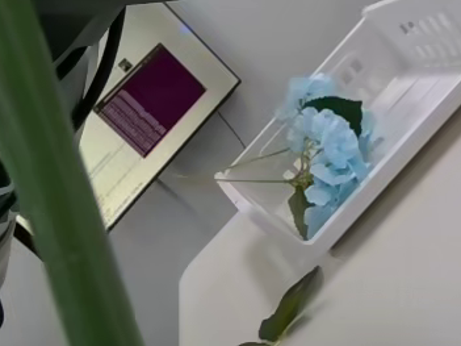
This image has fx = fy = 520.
Tell me the distance from the viewpoint to the large leaf @ x=293, y=303. Use cm. Use a full sentence.
The estimated depth of the large leaf @ x=293, y=303 from the camera is 58.2 cm.
What would a ruler say the large leaf @ x=293, y=303 is, lengthwise in cm? Use a full sentence.
Judging from the image, the large leaf @ x=293, y=303 is about 10.5 cm long.
